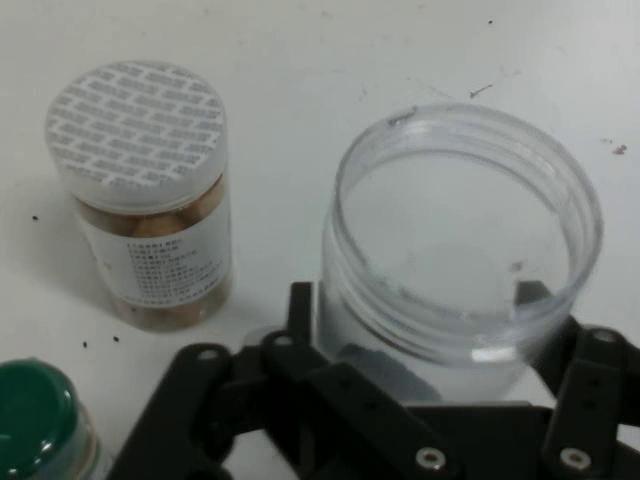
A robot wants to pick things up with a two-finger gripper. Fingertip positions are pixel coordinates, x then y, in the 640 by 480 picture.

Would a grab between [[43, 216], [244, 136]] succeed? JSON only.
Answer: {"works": true}

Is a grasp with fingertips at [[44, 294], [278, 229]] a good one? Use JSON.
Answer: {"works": false, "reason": "slips"}

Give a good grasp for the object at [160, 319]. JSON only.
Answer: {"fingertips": [[37, 194], [253, 153]]}

